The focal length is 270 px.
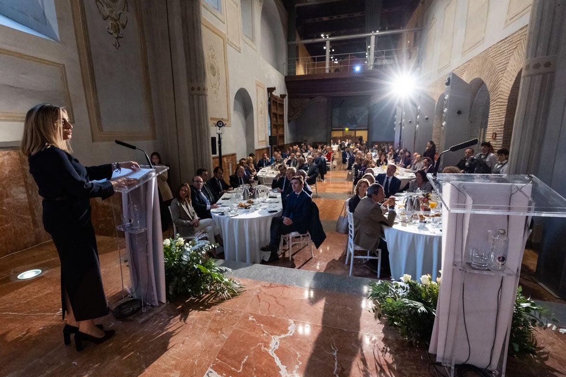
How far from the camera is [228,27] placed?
8.60 m

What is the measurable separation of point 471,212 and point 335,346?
1414mm

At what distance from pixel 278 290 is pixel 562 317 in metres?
2.43

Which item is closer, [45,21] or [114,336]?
[114,336]

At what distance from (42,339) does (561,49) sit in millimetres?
6361

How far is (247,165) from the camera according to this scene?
818cm

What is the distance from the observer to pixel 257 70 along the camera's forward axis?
37.4ft

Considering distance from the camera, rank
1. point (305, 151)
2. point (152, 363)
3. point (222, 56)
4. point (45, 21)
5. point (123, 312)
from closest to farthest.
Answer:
point (152, 363)
point (123, 312)
point (45, 21)
point (222, 56)
point (305, 151)

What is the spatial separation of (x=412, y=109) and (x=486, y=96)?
502 cm

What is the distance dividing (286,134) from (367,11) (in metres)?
8.37

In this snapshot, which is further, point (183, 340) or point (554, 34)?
point (554, 34)

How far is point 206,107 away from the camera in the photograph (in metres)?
6.57

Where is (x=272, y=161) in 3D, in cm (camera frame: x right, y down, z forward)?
(-46, -112, 1117)

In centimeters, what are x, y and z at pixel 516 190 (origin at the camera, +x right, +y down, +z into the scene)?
(133, 1, 155)

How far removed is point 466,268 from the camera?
1.58m

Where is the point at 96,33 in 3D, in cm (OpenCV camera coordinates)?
(-332, -276, 480)

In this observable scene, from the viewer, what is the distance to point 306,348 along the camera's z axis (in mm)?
2072

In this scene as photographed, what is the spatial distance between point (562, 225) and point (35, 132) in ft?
17.4

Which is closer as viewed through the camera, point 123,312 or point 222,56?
point 123,312

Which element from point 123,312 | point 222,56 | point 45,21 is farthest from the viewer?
point 222,56

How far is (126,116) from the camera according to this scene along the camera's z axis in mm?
5527

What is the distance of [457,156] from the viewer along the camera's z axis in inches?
331

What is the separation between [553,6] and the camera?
3.49 metres
